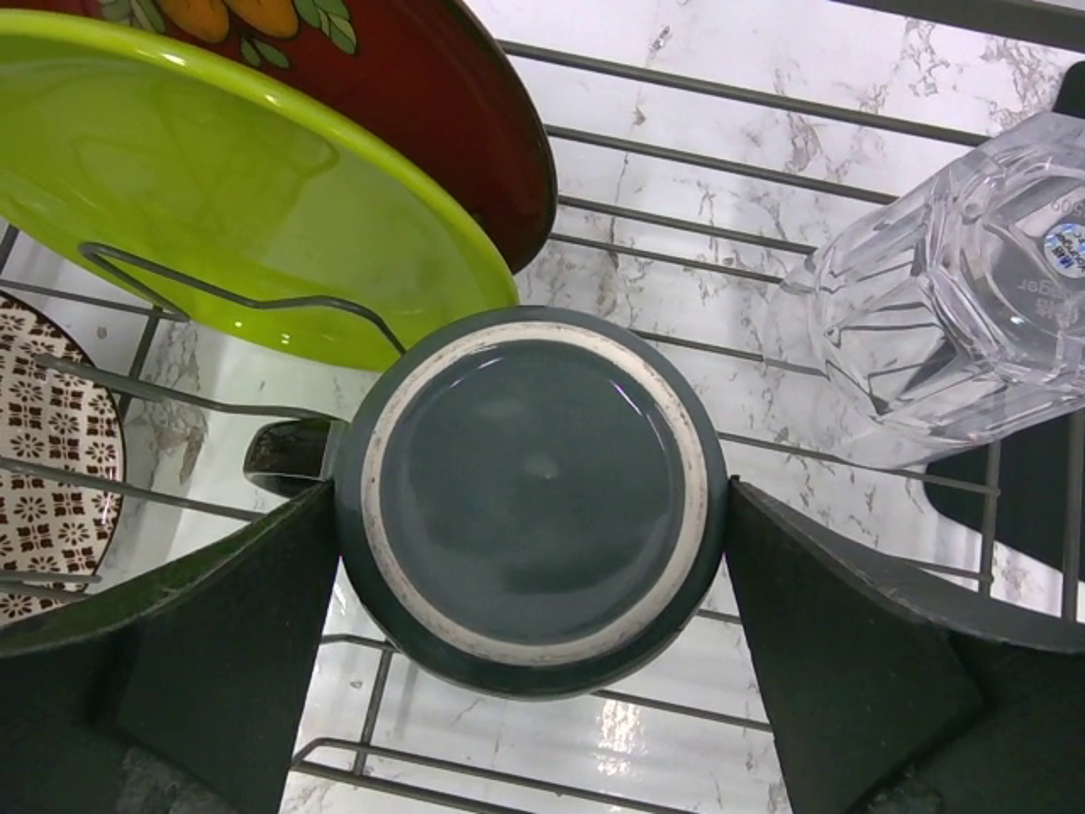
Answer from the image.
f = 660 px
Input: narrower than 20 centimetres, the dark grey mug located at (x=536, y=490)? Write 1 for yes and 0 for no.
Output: 1
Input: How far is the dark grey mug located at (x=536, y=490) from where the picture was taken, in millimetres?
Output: Around 131 millimetres.
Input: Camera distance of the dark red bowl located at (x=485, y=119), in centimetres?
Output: Roughly 15.3 centimetres from the viewpoint.
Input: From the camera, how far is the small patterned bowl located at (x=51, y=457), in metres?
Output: Maybe 0.211 metres.
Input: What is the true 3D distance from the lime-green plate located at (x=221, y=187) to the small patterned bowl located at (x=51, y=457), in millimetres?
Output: ~127 millimetres
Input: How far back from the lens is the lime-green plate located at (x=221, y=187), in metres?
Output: About 0.146 metres from the camera.
